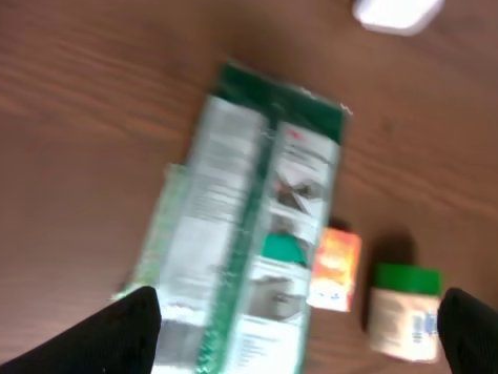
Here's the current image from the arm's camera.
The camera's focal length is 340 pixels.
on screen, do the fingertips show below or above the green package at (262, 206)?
below

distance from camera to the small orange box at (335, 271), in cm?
32.8 cm

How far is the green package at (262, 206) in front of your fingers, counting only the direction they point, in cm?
19.2 cm

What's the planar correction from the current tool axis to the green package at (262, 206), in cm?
3.0 cm to the left / 7.7 cm down

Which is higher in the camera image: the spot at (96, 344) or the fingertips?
the fingertips

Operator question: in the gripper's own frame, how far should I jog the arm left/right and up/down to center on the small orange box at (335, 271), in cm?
3.8 cm to the right / 14.7 cm down

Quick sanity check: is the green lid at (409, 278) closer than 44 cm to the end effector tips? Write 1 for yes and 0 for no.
1

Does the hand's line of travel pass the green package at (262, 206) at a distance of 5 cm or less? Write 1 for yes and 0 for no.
0

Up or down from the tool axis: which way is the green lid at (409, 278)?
down

